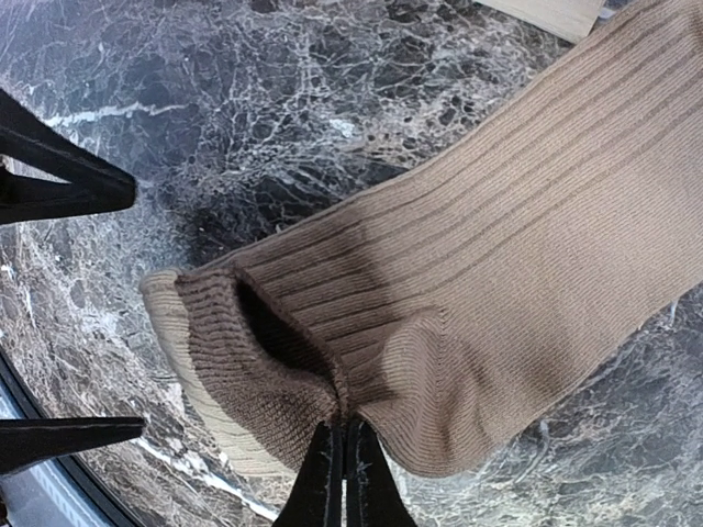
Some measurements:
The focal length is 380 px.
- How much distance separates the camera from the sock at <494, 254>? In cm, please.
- It's roughly 9.8 cm from the lens.
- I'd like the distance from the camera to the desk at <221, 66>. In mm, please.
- About 127 mm from the camera.
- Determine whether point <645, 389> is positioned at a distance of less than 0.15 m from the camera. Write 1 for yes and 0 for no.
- 1
